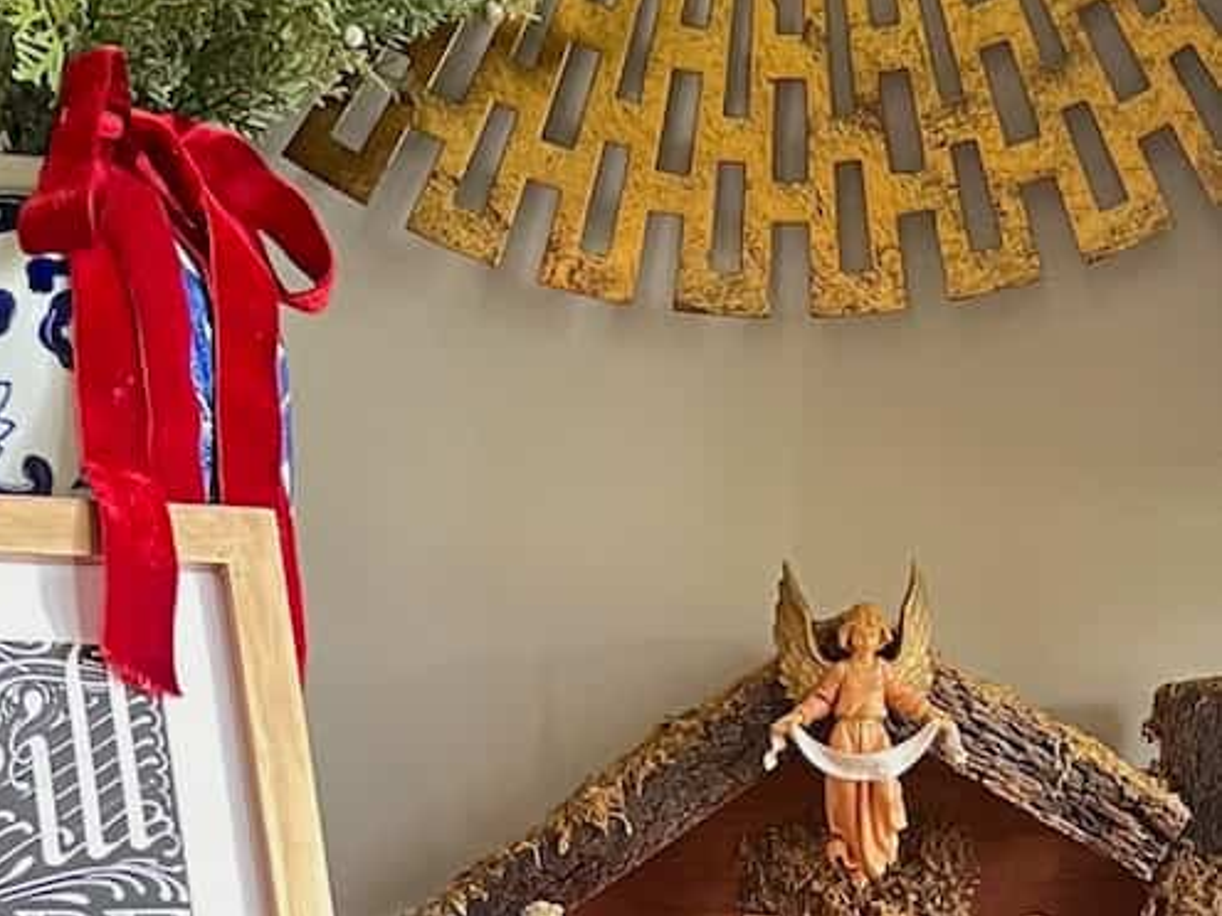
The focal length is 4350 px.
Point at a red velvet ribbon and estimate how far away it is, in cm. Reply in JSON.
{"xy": [146, 332], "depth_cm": 146.6}
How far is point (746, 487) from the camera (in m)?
1.75
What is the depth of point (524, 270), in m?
1.75
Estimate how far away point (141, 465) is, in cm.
145.8
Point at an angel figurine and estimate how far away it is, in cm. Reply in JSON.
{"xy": [860, 717], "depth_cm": 156.6}
